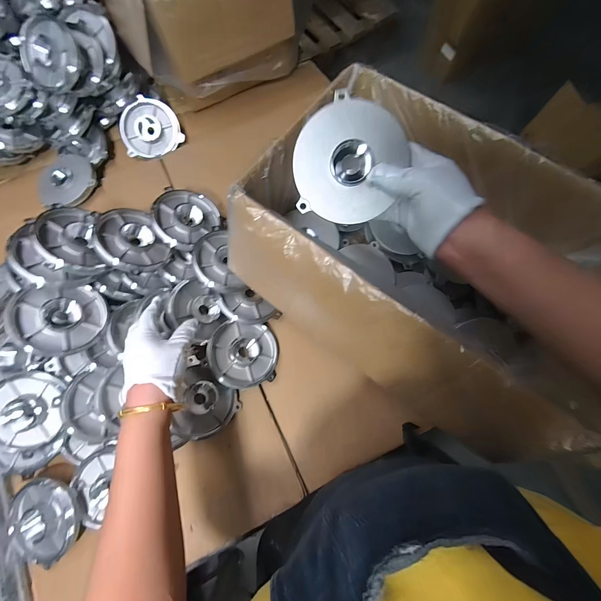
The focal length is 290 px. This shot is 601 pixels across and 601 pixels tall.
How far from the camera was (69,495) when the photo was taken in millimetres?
415

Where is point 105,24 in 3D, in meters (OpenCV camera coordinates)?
(-0.378, -0.536, 0.558)

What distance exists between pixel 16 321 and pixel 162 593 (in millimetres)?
367

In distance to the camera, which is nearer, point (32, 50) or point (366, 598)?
point (366, 598)

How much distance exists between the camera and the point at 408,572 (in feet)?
0.556

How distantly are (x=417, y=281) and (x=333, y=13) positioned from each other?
212.3cm

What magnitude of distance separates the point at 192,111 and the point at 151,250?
405mm

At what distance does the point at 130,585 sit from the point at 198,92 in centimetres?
74.4

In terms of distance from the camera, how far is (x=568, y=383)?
0.938ft

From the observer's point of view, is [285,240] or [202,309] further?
[202,309]

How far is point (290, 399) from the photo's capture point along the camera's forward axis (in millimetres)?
479

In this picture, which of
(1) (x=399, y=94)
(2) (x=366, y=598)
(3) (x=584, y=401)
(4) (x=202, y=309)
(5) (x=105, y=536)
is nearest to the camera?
(2) (x=366, y=598)

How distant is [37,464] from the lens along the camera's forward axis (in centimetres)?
42.9

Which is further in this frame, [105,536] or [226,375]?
[226,375]

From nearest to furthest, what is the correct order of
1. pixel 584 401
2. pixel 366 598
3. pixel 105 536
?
pixel 366 598 < pixel 105 536 < pixel 584 401

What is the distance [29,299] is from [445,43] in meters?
2.501

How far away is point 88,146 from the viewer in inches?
24.06

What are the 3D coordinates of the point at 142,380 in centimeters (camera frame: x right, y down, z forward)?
(-16.6, 8.4, 30.2)

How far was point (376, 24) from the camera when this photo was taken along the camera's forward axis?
6.308 feet

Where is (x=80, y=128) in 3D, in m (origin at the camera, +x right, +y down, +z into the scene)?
(-0.455, -0.355, 0.593)

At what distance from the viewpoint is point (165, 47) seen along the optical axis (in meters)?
0.513

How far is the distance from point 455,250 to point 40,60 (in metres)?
0.772

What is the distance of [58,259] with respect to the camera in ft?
1.315
